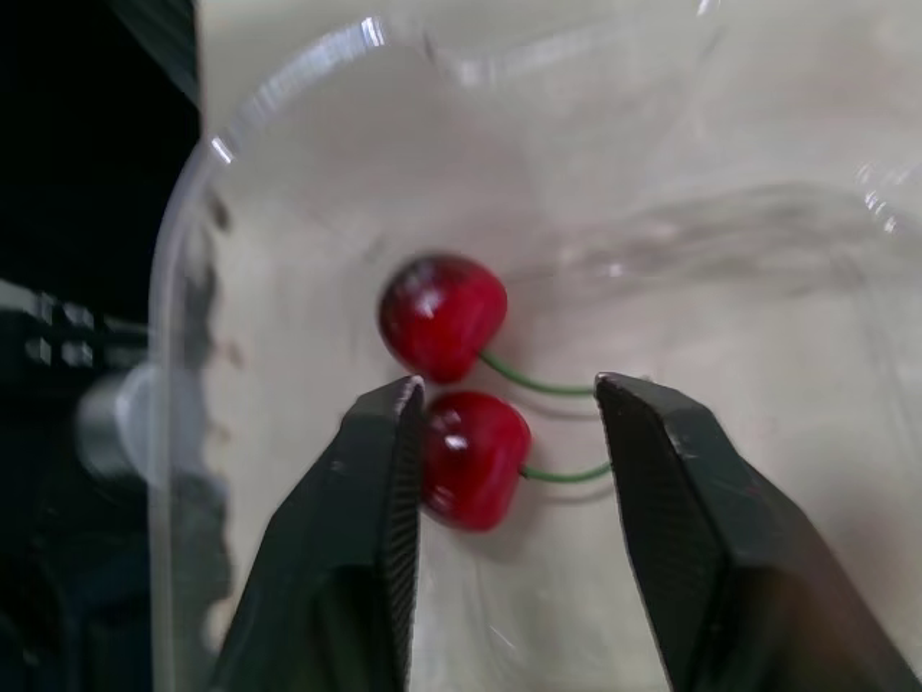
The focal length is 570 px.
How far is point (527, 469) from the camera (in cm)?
14.0
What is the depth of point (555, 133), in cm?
15.5
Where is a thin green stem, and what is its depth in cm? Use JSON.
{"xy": [558, 389], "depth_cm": 14.4}
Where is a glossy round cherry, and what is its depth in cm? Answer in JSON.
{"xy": [479, 438], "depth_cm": 12.7}
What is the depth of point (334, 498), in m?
0.065
